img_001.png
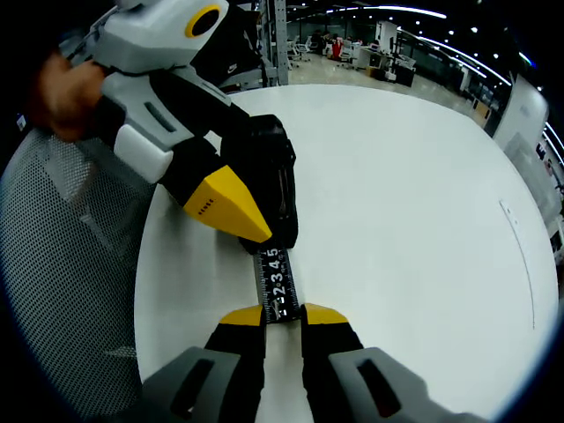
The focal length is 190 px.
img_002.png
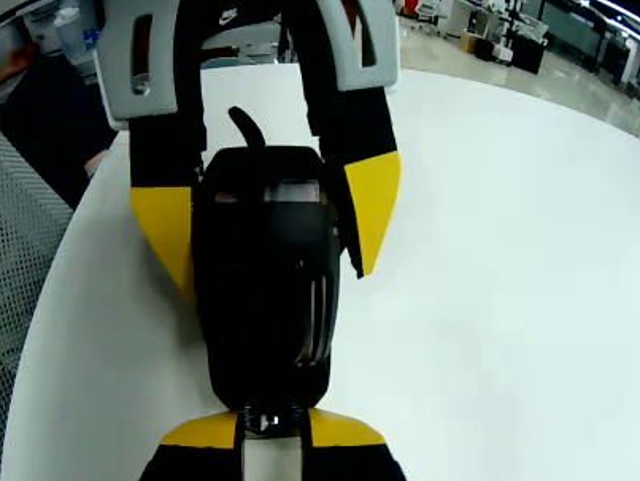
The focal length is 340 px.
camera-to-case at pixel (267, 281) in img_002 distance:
9 cm
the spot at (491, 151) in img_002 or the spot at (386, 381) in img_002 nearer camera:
The spot at (386, 381) in img_002
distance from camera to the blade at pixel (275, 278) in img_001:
13 cm
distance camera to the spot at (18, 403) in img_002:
10 cm
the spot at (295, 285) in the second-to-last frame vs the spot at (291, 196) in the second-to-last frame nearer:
The spot at (291, 196) in the second-to-last frame
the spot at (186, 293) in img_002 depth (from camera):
12 cm
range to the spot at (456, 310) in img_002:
17 cm
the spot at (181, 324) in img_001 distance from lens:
12 cm
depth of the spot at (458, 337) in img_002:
16 cm
